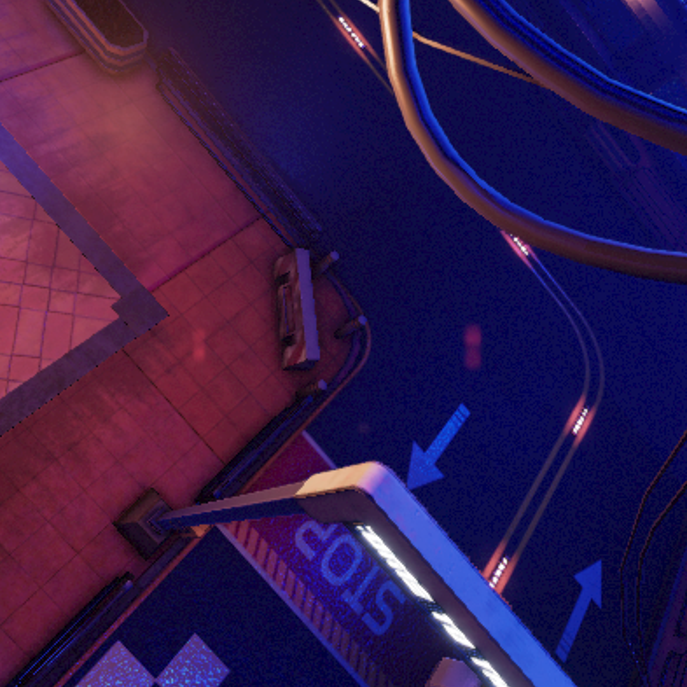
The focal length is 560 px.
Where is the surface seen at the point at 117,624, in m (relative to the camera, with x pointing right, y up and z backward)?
(-3.75, -4.66, -9.06)

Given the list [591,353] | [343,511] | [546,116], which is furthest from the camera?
[546,116]

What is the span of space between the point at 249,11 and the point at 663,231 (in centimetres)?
1704

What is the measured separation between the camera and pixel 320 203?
14090mm

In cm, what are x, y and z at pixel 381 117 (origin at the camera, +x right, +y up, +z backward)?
(107, 651, -1625)

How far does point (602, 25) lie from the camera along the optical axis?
22.6 meters

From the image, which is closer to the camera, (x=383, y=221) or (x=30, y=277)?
(x=30, y=277)

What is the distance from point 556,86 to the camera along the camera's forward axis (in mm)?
3250

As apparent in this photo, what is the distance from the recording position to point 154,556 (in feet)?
31.1

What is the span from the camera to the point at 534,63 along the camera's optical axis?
3240 mm

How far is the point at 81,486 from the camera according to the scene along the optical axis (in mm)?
9228

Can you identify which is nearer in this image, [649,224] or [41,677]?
[41,677]

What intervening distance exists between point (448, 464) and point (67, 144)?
35.8 feet

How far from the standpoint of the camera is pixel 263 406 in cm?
1138

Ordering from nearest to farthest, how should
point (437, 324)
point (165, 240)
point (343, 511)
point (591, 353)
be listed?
point (343, 511), point (165, 240), point (437, 324), point (591, 353)

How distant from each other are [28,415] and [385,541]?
25.1 feet

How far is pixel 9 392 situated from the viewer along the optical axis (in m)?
9.08

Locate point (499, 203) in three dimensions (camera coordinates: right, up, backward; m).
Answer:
(1.13, 1.03, -4.17)

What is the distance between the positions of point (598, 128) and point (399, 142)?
895 centimetres

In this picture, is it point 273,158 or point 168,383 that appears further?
point 273,158

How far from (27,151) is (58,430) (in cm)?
547

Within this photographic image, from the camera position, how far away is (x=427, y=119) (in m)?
4.12

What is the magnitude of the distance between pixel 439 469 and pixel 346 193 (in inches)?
290
